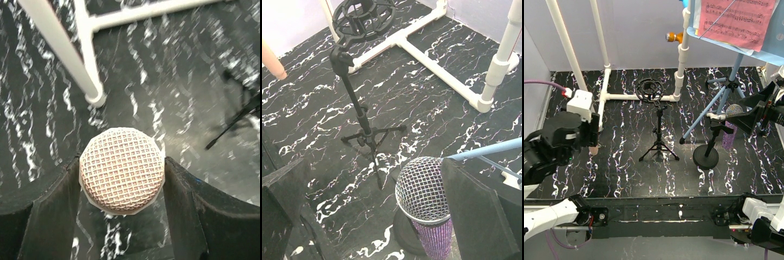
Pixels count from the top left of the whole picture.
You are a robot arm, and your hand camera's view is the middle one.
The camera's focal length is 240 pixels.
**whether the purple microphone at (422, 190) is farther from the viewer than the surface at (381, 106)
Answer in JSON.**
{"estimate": false}

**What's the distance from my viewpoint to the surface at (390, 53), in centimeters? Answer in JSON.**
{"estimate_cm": 76.3}

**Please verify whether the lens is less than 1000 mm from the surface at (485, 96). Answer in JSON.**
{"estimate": true}

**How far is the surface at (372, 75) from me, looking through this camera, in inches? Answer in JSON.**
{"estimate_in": 28.5}

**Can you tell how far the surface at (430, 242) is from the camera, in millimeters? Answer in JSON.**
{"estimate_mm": 246}

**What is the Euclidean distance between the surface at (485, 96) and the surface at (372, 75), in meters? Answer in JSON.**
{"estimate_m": 0.339}

